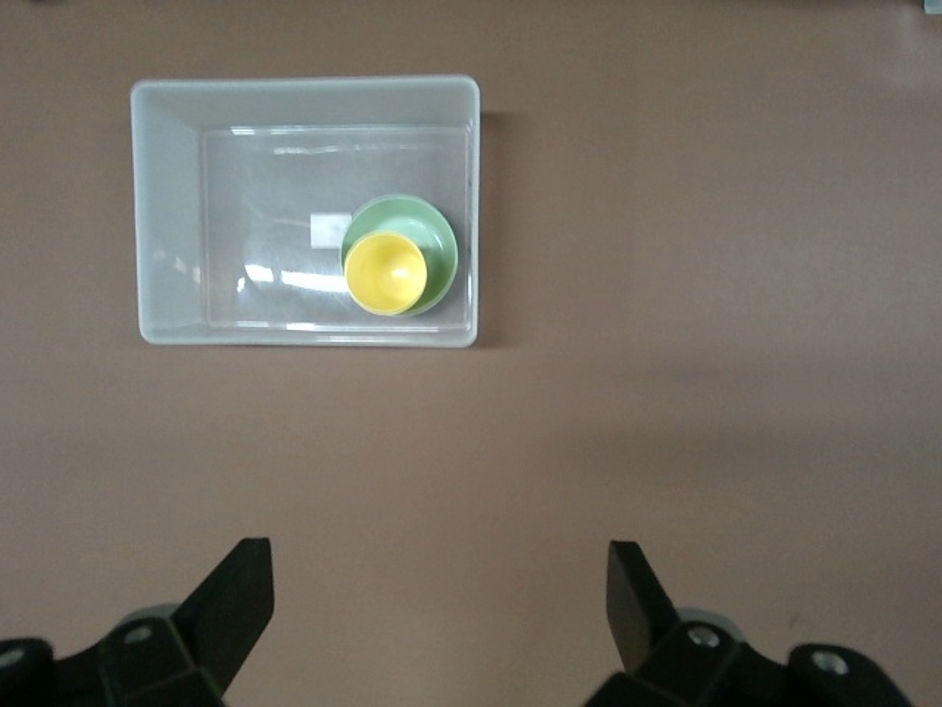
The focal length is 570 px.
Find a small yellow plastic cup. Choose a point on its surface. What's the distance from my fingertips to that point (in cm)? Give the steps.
Where the fingertips would meet: at (439, 575), depth ≈ 16.4 cm
Small yellow plastic cup: at (384, 265), depth ≈ 54.3 cm
Forward = object depth - fingertip depth = 54.3 - 16.4 = 37.9 cm
Right of the fingertips ≈ -7.6 cm
Down from the fingertips ≈ -15.1 cm
Total distance = √(forward² + right² + down²) = √(37.9² + (-7.6)² + (-15.1)²) = 41.5 cm
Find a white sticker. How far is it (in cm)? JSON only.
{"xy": [328, 227], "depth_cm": 61.8}
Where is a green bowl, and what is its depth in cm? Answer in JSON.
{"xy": [404, 214], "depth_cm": 58.4}
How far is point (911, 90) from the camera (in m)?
0.581
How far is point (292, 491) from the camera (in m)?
0.642
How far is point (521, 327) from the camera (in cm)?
61.8
